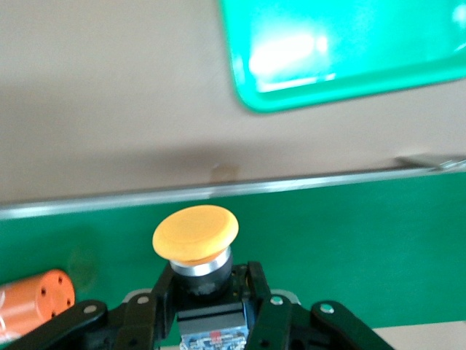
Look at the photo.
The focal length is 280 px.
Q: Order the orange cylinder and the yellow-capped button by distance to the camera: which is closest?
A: Of the orange cylinder and the yellow-capped button, the camera is closer to the yellow-capped button.
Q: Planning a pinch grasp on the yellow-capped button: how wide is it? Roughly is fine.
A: The yellow-capped button has a width of 4 cm.
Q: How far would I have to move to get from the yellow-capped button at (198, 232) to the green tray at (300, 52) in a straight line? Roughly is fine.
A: The straight-line distance between the yellow-capped button at (198, 232) and the green tray at (300, 52) is 22 cm.
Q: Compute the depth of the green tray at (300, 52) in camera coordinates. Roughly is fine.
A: The estimated depth of the green tray at (300, 52) from the camera is 28 cm.
